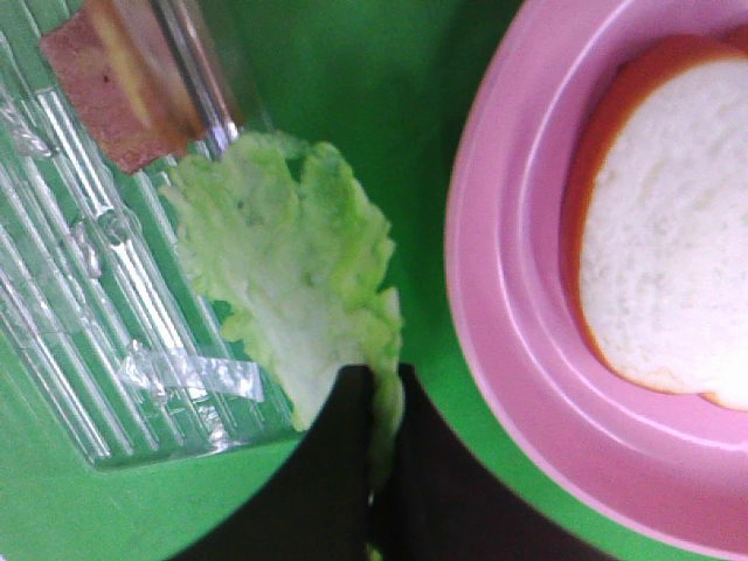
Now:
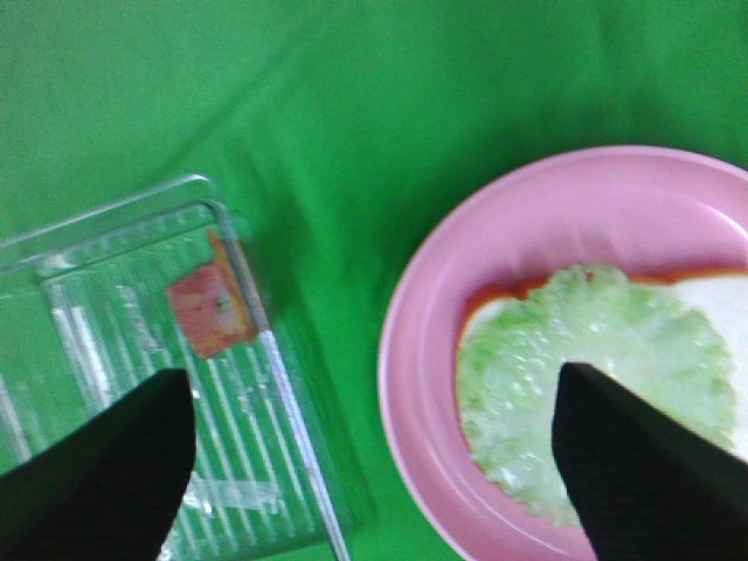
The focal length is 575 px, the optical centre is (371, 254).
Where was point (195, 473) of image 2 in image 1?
[137, 344]
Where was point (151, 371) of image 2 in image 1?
[45, 192]
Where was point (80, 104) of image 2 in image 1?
out of view
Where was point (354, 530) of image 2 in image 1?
hidden
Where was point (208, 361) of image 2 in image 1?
[137, 176]
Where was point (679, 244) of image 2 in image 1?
out of view
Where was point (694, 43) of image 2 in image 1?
out of view
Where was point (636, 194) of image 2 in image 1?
out of view
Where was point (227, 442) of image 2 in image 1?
[182, 301]
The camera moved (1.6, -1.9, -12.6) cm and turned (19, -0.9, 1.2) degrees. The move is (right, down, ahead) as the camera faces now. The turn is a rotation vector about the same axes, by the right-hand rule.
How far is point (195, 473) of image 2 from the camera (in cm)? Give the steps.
Same point in image 1: (137, 344)
Lens distortion: small
With the camera's turn undone = (137, 344) rotated by (-19, 0.9, -1.2) degrees = (125, 563)
Disparity in y = 563 - 473 = 90 px
Pixels from centre = 563 - 254 = 309 px
Depth = (focal length * move down - pixels from centre * move ahead) / disparity = (575 * (-1.9) - 309 * (-12.6)) / 90 = (-1092.5 - (-3893.4)) / 90 = 2800.9 / 90 = 31.1 cm
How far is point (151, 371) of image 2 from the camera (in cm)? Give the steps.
Same point in image 1: (45, 192)
Lens distortion: small
With the camera's turn undone = (45, 192) rotated by (-19, 0.9, -1.2) degrees = (51, 392)
Disparity in x = 51 - 151 = -100 px
Pixels from centre = 51 - 371 = -320 px
Depth = (focal length * move right - pixels from centre * move ahead) / disparity = (575 * 1.6 - (-320) * (-12.6)) / (-100) = (920 - 4032) / (-100) = -3112 / (-100) = 31.1 cm
